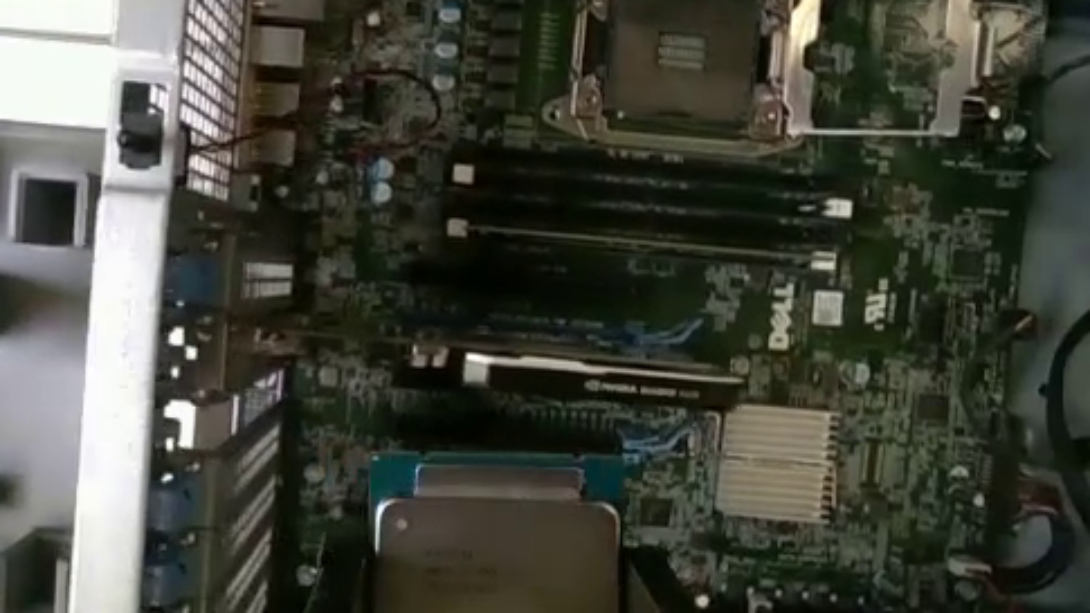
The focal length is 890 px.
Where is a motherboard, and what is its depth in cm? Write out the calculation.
Location: (661, 153)
Edge pixels: (279, 204), (1020, 235)
Size in pixels = √((1020 - 279)² + (235 - 204)²) = 742 px
Real size ≈ 29.5 cm
Depth = focal length · real size / size in pixels = 890 · 29.5 / 742 = 35.4 cm
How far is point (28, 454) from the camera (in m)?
0.377
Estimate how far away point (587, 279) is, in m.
0.352
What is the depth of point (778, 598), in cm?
35.5
